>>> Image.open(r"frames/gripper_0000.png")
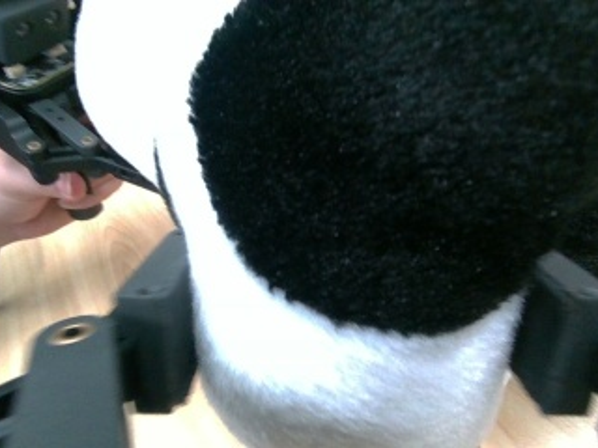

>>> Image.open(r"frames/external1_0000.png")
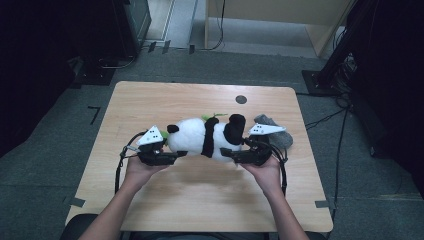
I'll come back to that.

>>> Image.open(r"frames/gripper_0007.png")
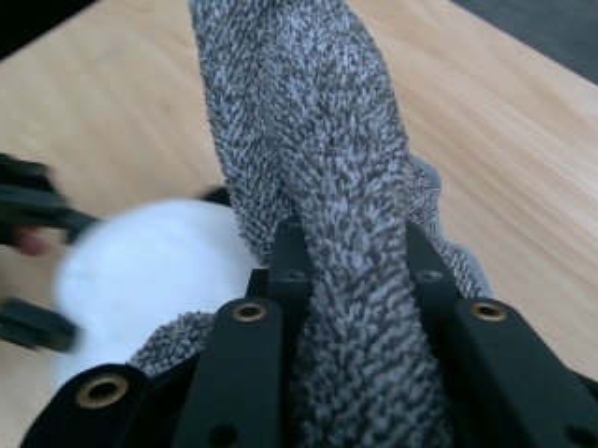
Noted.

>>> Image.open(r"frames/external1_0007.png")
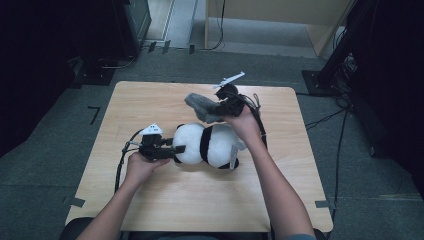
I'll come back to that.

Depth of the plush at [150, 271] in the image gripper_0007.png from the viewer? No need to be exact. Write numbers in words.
Nineteen centimetres.
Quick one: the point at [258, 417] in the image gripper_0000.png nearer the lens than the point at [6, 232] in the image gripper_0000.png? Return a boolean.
True
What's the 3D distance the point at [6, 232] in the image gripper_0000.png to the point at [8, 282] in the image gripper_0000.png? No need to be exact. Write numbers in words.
Fourteen centimetres.
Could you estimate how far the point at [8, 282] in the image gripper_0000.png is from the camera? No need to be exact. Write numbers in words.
Thirty-nine centimetres.
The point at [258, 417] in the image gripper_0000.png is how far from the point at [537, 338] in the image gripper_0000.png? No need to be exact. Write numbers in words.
Five centimetres.
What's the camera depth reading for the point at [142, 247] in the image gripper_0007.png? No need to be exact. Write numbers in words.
Twenty centimetres.
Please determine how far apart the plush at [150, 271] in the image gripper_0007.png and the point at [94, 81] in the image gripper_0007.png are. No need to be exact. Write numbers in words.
Twenty-six centimetres.
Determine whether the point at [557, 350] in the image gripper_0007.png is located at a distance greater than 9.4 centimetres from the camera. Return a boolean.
True
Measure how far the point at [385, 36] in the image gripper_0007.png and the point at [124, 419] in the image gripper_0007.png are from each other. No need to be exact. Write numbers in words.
Thirty-six centimetres.
